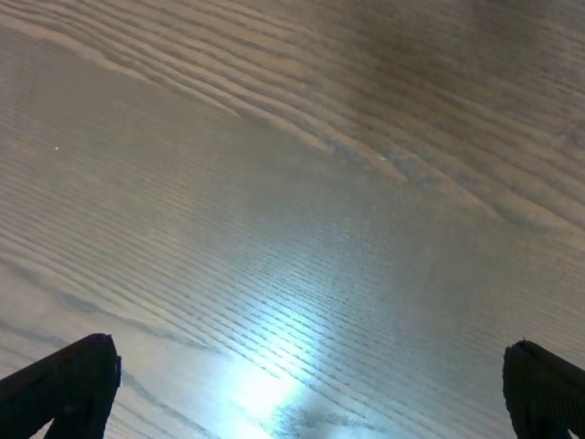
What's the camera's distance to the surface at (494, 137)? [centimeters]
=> 27.7 centimeters
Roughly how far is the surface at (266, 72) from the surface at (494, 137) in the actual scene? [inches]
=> 6.9 inches
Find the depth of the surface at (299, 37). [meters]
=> 0.300 meters
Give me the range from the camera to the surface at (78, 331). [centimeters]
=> 34.7 centimeters
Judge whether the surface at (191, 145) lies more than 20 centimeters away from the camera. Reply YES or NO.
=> YES
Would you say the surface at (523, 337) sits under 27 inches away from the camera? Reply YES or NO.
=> YES
